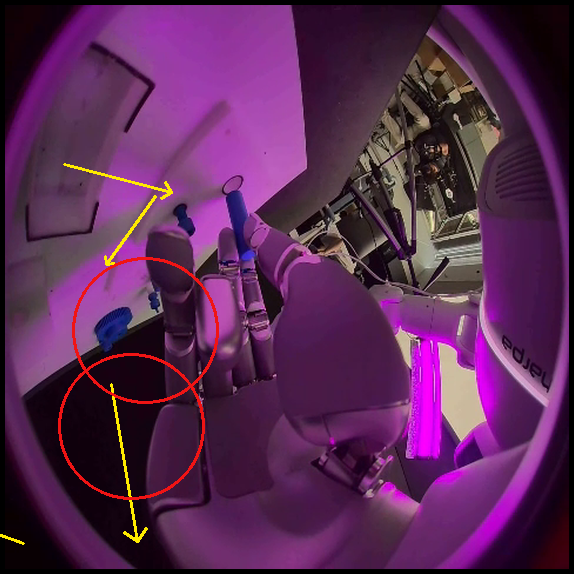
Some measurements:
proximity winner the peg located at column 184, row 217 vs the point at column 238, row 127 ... point at column 238, row 127
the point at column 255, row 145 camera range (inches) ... 4.4
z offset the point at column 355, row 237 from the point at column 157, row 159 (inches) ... 51.5
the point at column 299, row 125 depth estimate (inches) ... 4.7
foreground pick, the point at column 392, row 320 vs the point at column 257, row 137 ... point at column 257, row 137
